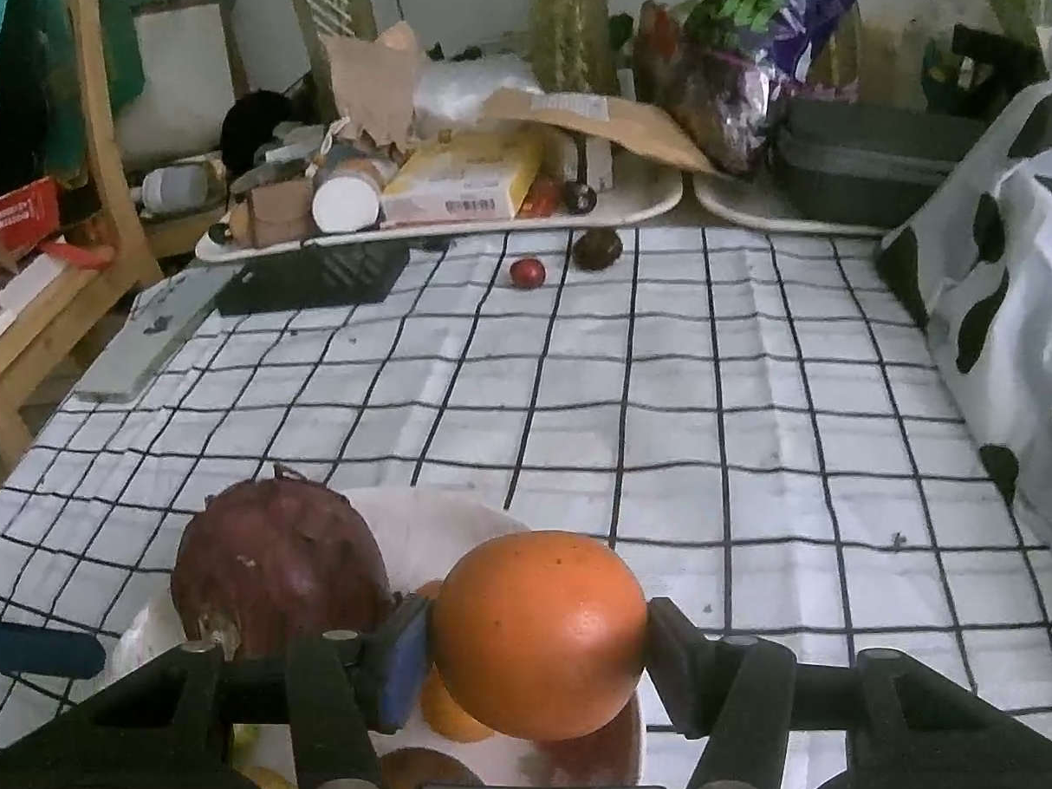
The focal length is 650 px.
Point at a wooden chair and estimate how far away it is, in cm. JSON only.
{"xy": [120, 175], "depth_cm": 74.0}
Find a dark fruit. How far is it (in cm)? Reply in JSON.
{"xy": [597, 249], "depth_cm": 40.1}
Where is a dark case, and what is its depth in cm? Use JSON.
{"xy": [853, 171], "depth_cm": 35.8}
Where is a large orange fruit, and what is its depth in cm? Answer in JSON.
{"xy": [541, 635], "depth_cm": 11.8}
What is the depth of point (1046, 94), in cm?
25.6
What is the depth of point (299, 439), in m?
0.33
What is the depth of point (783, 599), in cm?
22.9
